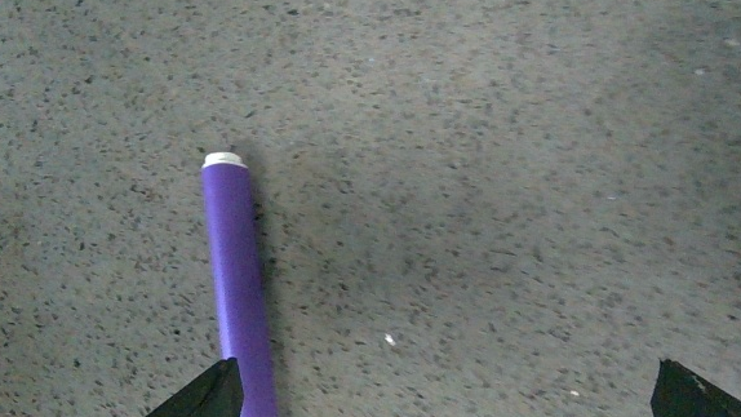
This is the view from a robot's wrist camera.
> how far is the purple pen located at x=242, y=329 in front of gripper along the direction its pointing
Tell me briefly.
Around 5.7 cm to go.
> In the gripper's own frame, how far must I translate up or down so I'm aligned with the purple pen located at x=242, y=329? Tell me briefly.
It's 2.9 cm down.
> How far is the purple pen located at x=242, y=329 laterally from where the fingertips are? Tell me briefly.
5.8 cm left, approximately.
